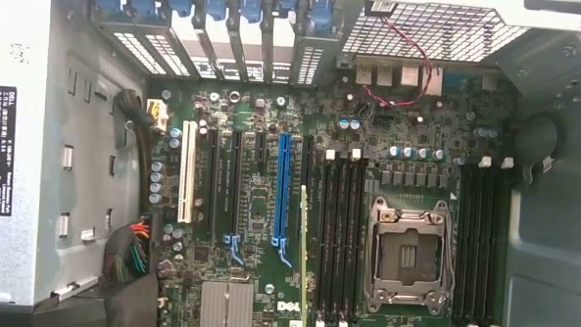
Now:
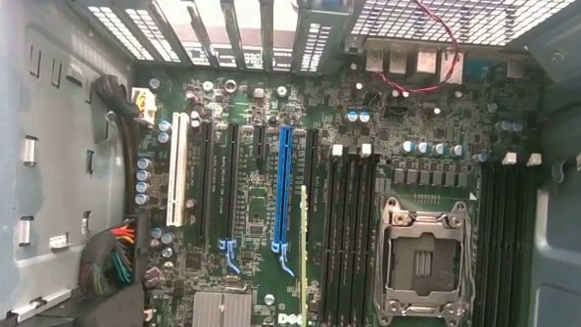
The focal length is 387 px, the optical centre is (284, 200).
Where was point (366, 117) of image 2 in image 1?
[357, 125]
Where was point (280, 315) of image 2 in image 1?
[279, 303]
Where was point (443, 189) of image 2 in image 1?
[426, 189]
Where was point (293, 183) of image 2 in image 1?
[291, 184]
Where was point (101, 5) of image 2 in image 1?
[125, 32]
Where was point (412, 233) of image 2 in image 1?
[398, 229]
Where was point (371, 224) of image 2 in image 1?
[361, 221]
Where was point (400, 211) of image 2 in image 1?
[387, 210]
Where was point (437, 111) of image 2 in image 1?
[420, 119]
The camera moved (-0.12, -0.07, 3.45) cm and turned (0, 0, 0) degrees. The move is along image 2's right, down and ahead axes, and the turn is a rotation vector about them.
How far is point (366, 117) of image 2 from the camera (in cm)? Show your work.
Match in image 1: (357, 125)
Lens distortion: small
Corrected for the turn = (357, 125) rotated by (0, 0, 0) degrees = (357, 125)
Disparity in x = 357 - 366 = -9 px, too small to triangulate
Estimated depth ~ 30.1 cm
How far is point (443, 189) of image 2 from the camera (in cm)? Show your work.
Match in image 1: (426, 189)
Lens distortion: small
Corrected for the turn = (426, 189) rotated by (0, 0, 0) degrees = (426, 189)
Disparity in x = 426 - 443 = -17 px
Pixels from centre = 426 - 284 = 142 px
Depth = (focal length * move right - pixels from centre * move ahead) / disparity = (387 * (-0.12) - 142 * 3.45) / (-17) = (-46.44 - 489.9) / (-17) = -536.34 / (-17) = 31.5 cm
